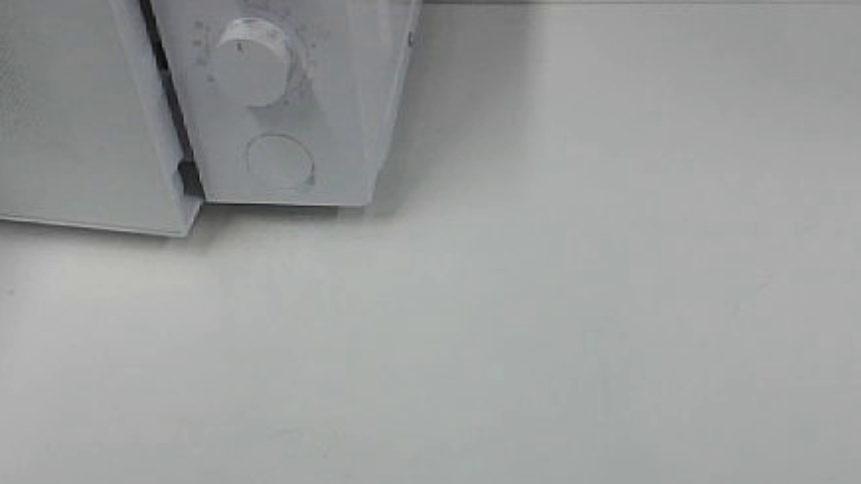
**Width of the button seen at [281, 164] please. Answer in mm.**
34 millimeters

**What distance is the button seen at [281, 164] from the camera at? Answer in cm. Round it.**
50 centimeters

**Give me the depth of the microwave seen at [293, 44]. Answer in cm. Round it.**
45 centimeters

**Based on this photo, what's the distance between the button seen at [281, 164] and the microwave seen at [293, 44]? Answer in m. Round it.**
0.07 meters

